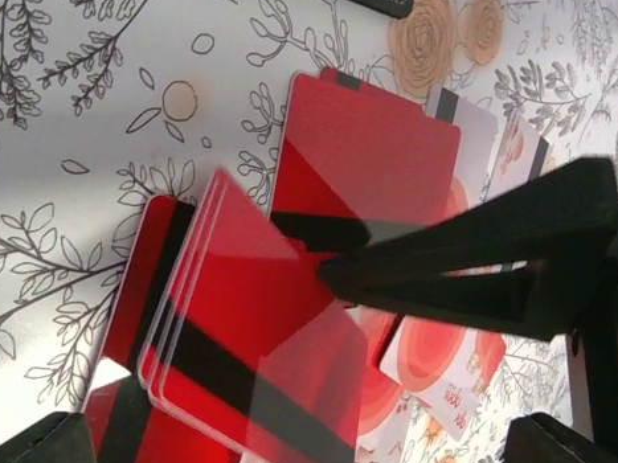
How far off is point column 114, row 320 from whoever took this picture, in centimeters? 12
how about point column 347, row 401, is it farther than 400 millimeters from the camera No.
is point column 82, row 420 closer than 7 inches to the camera Yes.
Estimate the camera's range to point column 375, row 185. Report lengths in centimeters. 18
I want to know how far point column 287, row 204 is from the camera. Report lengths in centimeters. 16
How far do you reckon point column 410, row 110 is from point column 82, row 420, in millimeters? 139
